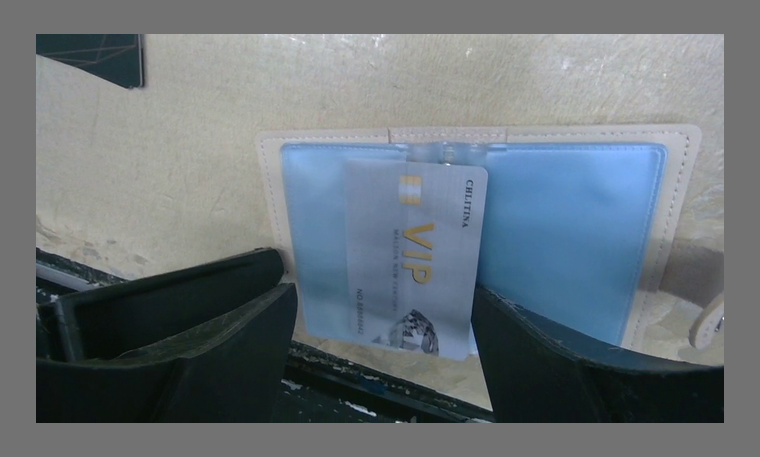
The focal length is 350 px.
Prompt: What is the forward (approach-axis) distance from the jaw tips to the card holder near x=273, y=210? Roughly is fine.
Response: Approx. 4 cm

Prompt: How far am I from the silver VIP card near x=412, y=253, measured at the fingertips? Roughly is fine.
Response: Approx. 2 cm

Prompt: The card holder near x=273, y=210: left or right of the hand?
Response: Left

